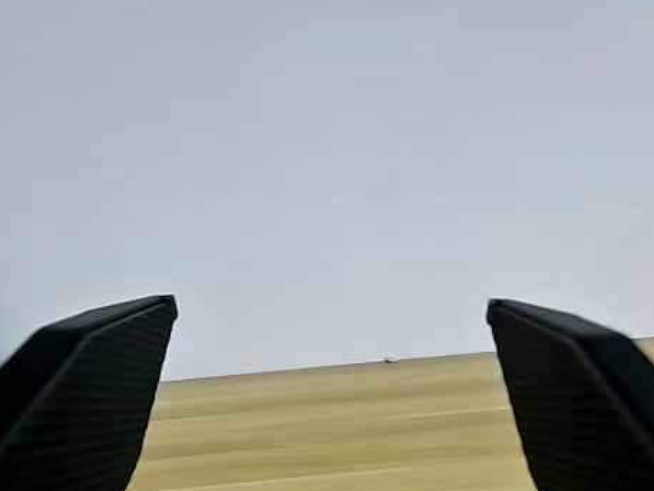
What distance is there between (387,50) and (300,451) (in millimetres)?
660

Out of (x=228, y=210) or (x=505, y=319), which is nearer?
(x=505, y=319)

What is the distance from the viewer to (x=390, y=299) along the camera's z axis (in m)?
0.812

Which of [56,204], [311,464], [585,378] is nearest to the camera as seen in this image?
[585,378]

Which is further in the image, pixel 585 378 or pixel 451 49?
pixel 451 49

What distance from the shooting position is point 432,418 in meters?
0.618

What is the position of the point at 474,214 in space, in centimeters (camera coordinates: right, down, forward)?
(26.9, -5.6, 80.6)

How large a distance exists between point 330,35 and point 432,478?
0.699 m

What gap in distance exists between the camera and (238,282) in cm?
79.7

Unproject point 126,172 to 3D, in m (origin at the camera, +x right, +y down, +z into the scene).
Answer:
(-0.358, -0.129, 0.775)

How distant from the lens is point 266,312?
2.635 ft

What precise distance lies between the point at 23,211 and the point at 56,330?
2.854 feet

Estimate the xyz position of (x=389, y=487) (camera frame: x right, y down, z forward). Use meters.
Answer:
(0.068, 0.263, 0.464)

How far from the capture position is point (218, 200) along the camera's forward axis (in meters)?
0.785

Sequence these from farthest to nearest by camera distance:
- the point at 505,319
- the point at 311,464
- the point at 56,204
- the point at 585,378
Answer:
the point at 56,204 → the point at 311,464 → the point at 505,319 → the point at 585,378

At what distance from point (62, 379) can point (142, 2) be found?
87.1 centimetres

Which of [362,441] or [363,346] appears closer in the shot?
[362,441]

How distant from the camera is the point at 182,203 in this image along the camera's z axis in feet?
2.566

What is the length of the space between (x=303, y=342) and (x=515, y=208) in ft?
1.518

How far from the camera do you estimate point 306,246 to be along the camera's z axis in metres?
0.798

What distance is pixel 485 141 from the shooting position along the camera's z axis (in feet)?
2.609

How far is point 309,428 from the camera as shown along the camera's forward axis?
614mm

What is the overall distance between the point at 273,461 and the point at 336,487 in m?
0.102
